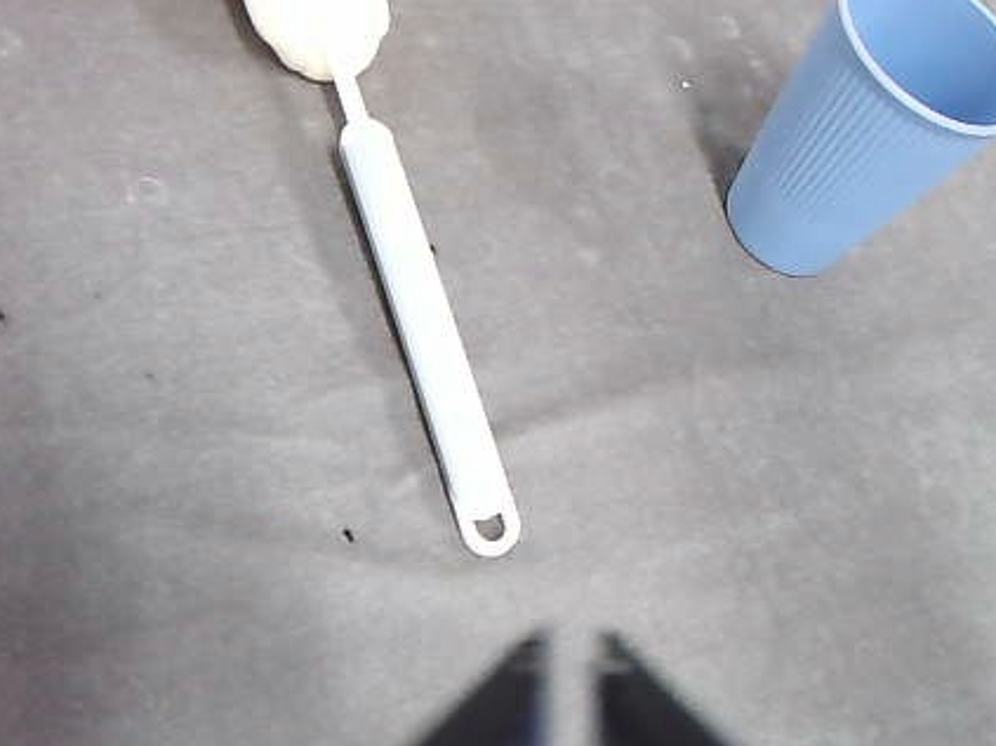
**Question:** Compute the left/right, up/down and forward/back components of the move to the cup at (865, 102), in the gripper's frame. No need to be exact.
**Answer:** The gripper should go 4 inches right, 2 inches up and 11 inches forward.

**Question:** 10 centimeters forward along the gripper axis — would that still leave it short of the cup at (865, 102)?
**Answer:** Yep

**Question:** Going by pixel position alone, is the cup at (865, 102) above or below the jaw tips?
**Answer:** The cup at (865, 102) appears above the jaw tips in the 2D image.

